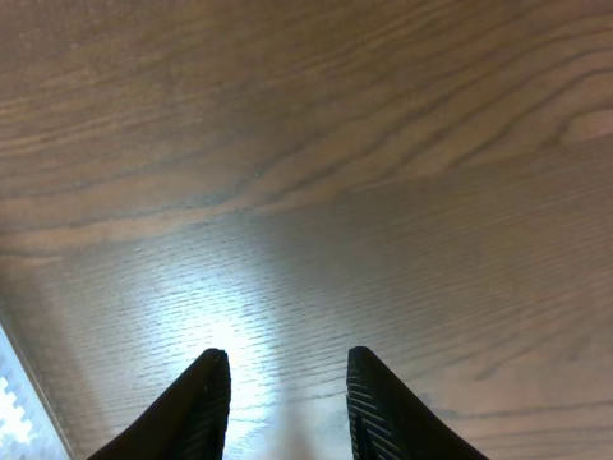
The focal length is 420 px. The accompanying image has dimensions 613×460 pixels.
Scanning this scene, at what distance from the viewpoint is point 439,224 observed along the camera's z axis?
305mm

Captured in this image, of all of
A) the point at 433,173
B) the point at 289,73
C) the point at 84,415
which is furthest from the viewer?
the point at 84,415

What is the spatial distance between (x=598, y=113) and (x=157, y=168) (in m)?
0.301

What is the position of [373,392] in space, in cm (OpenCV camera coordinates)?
(1.1, 2.8, 7.2)

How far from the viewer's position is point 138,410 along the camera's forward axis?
336 mm

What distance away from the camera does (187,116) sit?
0.270m

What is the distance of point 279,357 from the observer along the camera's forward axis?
0.329m

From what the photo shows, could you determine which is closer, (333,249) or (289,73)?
(289,73)

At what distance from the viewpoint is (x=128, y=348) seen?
0.318 metres

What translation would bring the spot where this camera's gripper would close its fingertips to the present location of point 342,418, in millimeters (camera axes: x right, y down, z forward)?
(36, 124, 256)

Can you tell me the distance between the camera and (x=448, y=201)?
300 millimetres

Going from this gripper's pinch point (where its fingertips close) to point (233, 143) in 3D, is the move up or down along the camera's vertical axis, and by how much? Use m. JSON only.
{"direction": "up", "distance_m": 0.093}

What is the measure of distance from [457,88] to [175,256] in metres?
0.226

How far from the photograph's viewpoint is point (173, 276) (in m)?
0.303

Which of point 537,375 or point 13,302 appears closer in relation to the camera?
point 13,302

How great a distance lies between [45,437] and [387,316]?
0.299 metres

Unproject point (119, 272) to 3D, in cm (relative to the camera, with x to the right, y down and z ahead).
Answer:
(-13.9, 3.2, 29.9)

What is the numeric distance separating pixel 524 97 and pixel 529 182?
5.8cm

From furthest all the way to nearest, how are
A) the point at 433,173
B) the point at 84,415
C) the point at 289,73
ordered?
1. the point at 84,415
2. the point at 433,173
3. the point at 289,73

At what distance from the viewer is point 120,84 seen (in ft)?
0.856

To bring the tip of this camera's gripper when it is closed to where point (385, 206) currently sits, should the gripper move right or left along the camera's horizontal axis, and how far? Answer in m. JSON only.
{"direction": "right", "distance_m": 0.061}

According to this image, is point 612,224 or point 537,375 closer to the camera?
point 612,224

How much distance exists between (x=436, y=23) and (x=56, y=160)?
10.45 inches

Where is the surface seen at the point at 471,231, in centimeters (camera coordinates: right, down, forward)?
(11.9, 0.1, 30.8)

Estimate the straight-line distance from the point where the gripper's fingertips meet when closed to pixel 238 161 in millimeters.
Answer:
207

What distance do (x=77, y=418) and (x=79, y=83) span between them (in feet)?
0.880

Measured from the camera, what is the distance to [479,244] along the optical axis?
312 mm
